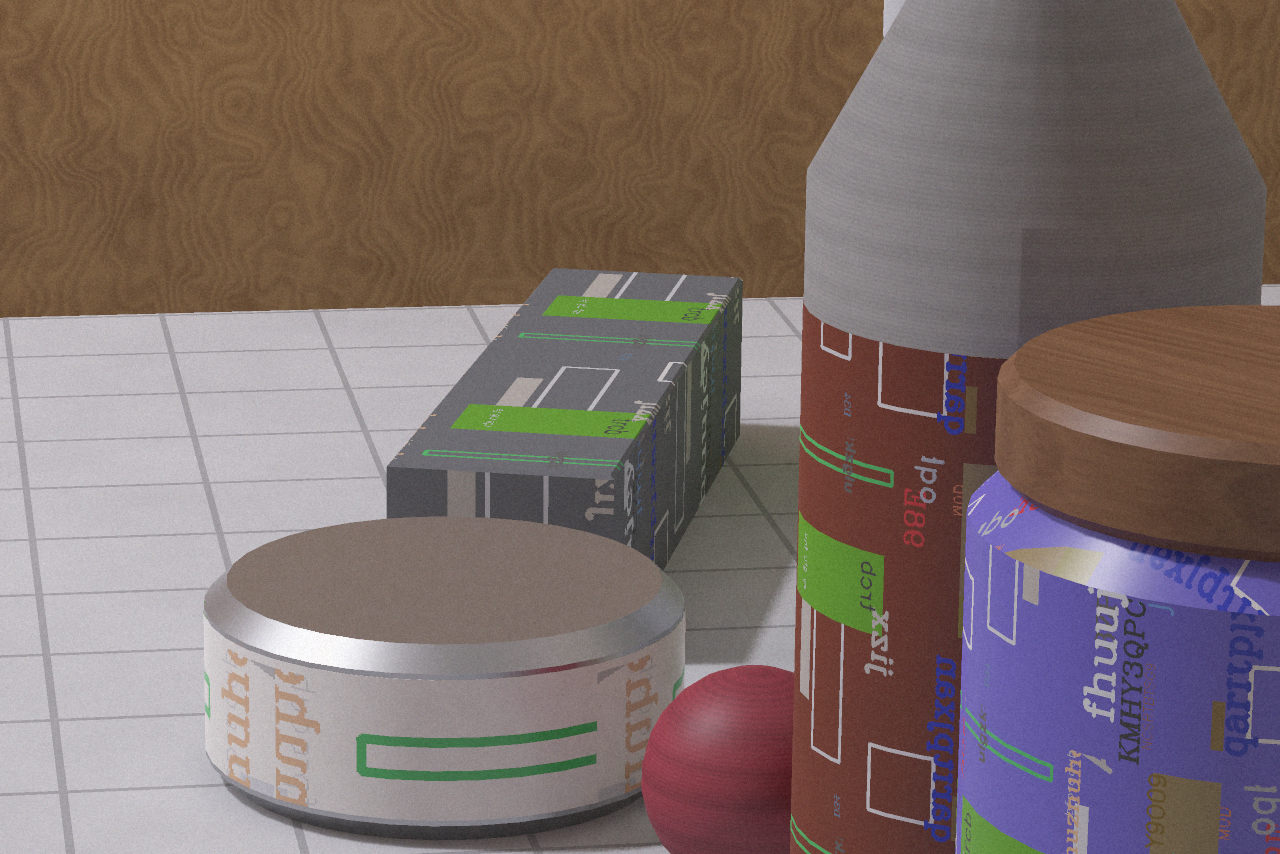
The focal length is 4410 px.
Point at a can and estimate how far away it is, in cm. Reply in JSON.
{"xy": [440, 675], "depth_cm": 73.8}
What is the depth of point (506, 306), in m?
1.13
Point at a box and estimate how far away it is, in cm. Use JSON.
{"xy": [589, 411], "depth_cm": 87.9}
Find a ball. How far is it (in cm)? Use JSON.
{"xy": [724, 764], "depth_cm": 71.0}
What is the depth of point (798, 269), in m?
1.27
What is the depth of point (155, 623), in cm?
86.5
